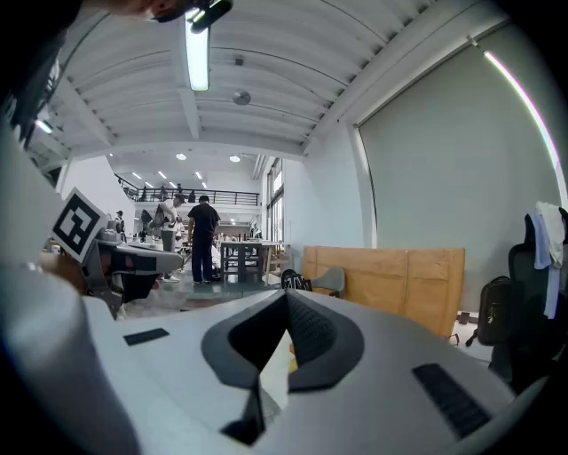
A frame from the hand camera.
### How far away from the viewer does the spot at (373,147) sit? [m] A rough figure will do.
approximately 1.27 metres

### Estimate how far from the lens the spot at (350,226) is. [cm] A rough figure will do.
approximately 140 centimetres

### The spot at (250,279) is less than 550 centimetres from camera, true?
yes

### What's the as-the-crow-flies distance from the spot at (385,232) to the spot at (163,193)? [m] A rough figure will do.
approximately 9.28 metres

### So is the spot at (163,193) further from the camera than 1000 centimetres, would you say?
no

